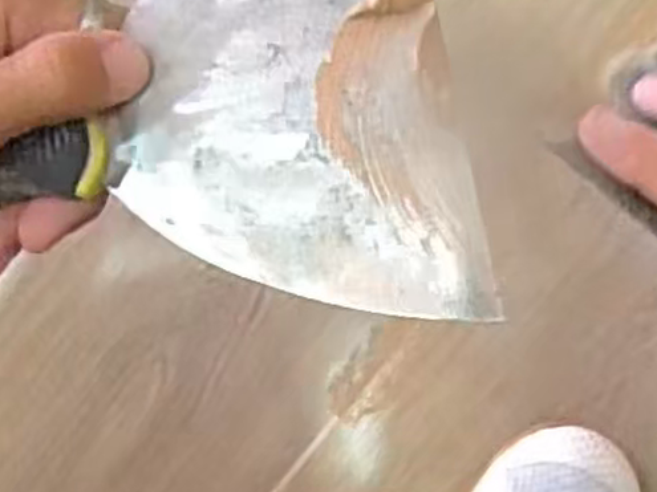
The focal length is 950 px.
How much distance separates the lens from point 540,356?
0.533 meters

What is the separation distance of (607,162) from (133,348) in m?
0.321

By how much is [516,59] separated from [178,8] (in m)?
0.313

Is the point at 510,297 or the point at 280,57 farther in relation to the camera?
the point at 510,297

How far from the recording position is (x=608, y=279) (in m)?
0.533

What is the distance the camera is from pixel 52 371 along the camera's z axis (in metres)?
0.538

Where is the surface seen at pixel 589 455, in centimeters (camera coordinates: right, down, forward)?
(13.4, 10.8, 49.1)

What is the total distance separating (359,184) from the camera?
0.265 meters

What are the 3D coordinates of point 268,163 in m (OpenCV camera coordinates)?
(-0.017, -0.023, 0.270)

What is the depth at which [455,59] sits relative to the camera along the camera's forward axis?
1.795ft

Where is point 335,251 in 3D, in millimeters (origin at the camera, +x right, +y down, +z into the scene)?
(2, 2, 262)

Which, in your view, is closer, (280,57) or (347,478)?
(280,57)

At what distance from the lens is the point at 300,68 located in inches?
10.65

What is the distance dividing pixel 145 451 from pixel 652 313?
0.295m

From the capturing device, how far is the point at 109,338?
54.1 centimetres

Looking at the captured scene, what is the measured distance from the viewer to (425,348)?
1.757 feet

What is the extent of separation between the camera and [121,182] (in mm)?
273

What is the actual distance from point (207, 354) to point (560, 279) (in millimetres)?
201

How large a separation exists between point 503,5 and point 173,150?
330mm

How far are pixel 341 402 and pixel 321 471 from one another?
4.1 centimetres
